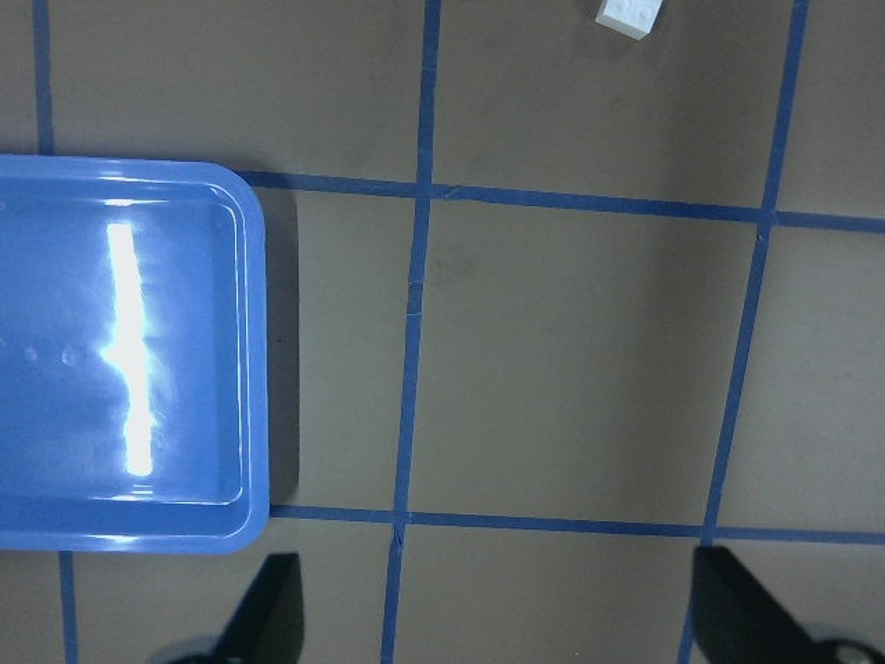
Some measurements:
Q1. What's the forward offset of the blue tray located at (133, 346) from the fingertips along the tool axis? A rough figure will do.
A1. 29 centimetres

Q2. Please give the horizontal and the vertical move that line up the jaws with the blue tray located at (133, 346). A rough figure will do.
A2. left 23 centimetres, up 2 centimetres

